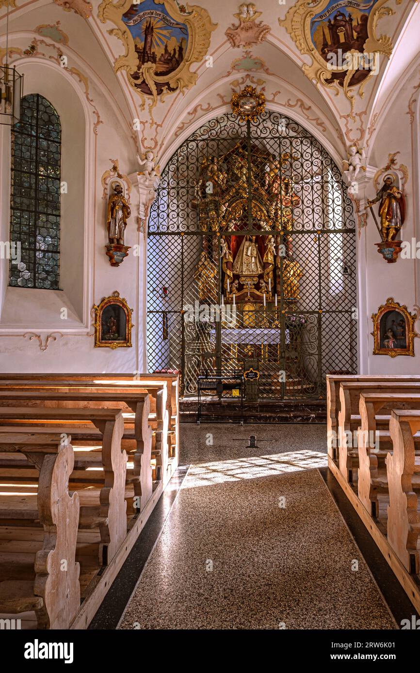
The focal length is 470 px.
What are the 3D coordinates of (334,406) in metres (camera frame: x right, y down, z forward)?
(1.44, 0.81, 5.48)

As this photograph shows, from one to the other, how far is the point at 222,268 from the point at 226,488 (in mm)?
7712

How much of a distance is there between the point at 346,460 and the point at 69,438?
121 inches

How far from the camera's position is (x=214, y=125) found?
10773mm

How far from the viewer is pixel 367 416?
3.68 meters

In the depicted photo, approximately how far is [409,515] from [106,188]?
8.71m

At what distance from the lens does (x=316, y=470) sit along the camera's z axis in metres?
5.32

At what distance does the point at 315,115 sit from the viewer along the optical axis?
33.2 feet

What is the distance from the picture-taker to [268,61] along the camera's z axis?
968cm

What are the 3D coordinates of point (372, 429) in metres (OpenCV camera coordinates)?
(1.25, 0.72, 3.67)

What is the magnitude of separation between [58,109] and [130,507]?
874 cm

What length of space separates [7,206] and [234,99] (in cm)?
528

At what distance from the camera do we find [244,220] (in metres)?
11.0

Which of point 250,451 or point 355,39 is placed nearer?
point 250,451

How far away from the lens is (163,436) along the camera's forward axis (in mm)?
4781

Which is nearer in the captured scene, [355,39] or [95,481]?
[95,481]

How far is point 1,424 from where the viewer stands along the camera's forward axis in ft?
10.1

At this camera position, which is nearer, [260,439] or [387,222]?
[260,439]

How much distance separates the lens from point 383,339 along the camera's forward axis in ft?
30.8

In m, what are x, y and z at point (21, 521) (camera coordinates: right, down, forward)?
(-1.00, 0.99, 2.53)

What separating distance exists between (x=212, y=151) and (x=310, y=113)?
274 centimetres
